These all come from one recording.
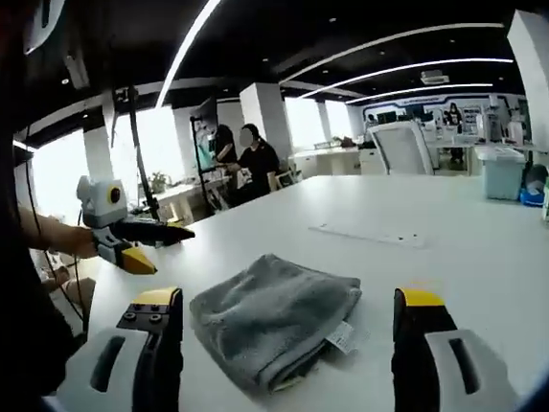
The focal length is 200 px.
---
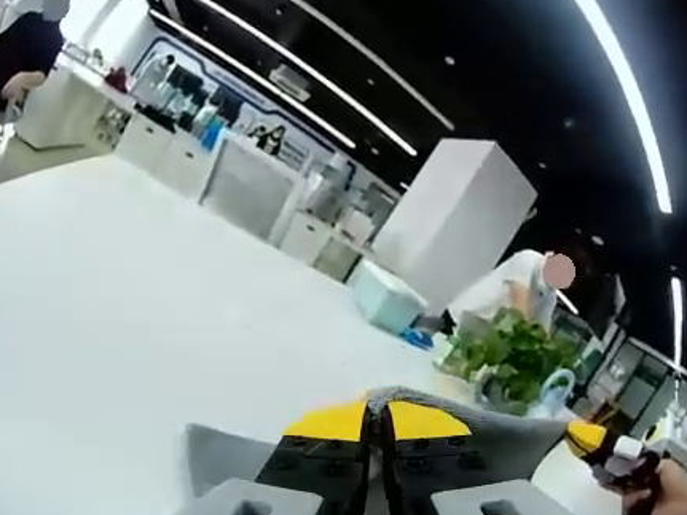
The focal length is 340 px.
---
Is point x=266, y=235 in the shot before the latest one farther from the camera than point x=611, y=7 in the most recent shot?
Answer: No
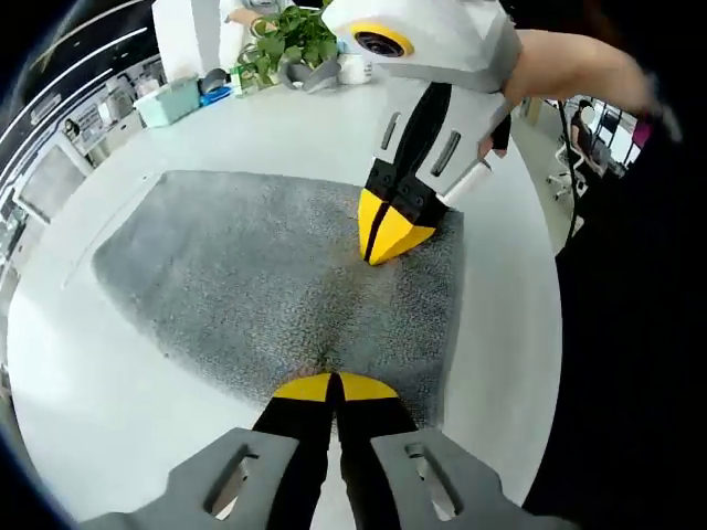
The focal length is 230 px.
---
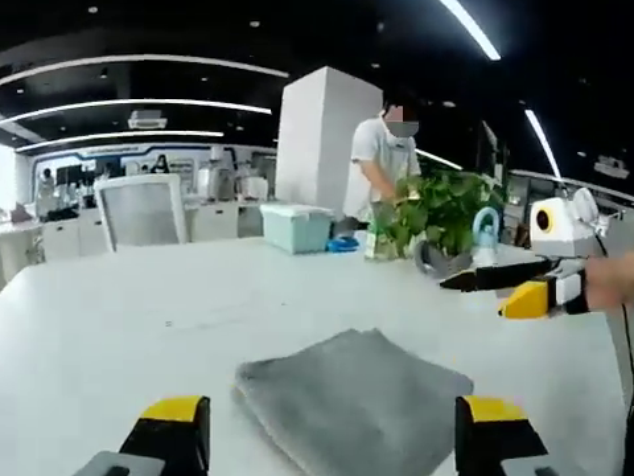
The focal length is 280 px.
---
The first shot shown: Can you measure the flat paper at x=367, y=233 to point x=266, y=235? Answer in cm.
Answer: Around 25.0cm
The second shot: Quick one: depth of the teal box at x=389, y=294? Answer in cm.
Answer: Around 97.4cm
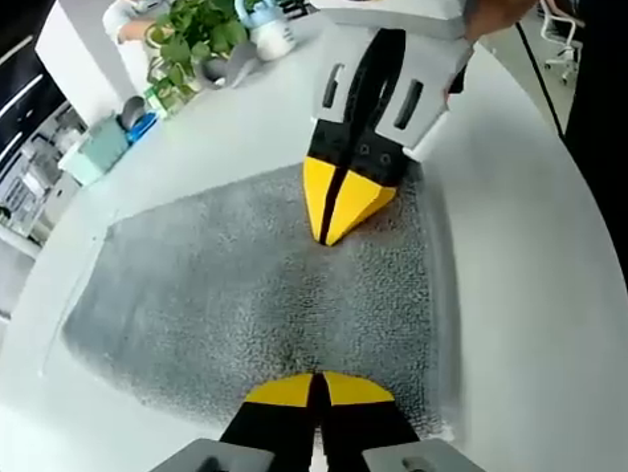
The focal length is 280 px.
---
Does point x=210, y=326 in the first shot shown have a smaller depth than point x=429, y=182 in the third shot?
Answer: No
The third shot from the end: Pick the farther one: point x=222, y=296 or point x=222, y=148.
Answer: Point x=222, y=148
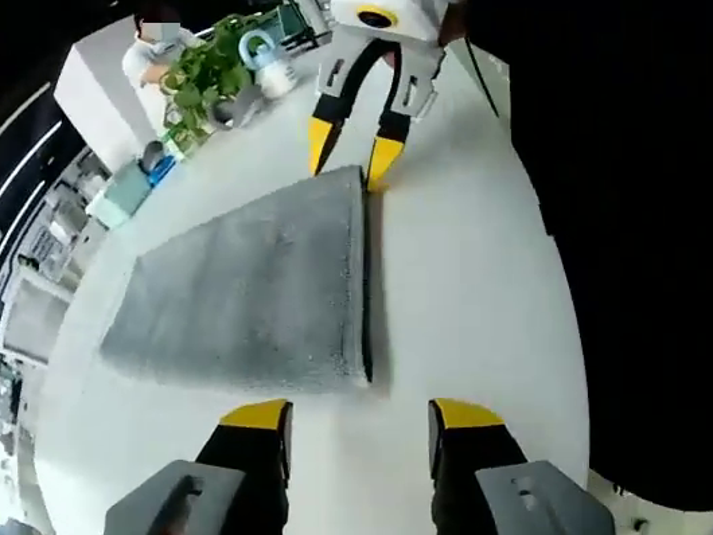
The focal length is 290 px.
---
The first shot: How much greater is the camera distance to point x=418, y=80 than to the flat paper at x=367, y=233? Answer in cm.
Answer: Around 365.5cm
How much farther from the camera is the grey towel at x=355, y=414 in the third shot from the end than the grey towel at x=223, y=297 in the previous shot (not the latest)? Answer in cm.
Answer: 2.9cm
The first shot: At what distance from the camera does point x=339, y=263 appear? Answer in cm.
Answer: Around 33.4cm
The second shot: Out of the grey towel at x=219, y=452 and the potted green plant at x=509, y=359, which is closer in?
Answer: The grey towel
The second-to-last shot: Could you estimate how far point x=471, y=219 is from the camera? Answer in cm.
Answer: Around 14.6cm
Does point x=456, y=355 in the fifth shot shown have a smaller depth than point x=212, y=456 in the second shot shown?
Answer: Yes
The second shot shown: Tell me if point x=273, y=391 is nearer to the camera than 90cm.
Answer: Yes
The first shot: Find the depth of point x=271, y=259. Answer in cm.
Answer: Around 31.1cm
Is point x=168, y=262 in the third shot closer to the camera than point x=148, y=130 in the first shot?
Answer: Yes
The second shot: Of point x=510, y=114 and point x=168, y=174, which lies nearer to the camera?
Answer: Point x=168, y=174
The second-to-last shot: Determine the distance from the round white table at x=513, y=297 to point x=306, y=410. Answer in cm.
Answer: Around 10.9cm
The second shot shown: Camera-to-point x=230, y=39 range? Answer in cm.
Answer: Around 499.3cm
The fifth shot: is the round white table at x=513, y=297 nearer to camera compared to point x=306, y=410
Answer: No
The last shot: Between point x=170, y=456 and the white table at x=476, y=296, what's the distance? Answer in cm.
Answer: Around 25.1cm
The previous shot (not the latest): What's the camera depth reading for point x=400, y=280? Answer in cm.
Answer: Around 13.3cm
